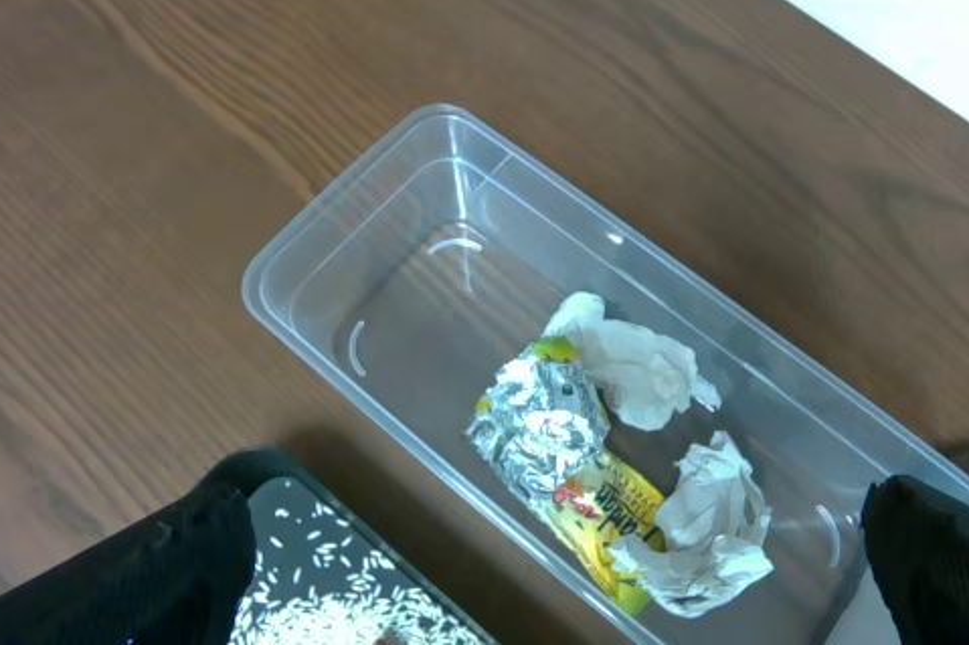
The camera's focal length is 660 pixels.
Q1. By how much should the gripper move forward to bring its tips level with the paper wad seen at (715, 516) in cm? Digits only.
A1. 16.5

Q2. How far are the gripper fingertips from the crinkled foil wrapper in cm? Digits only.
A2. 22.3

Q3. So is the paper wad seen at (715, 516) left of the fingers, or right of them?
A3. right

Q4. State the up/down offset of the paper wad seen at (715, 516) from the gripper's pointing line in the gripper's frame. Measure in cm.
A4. down by 16.9

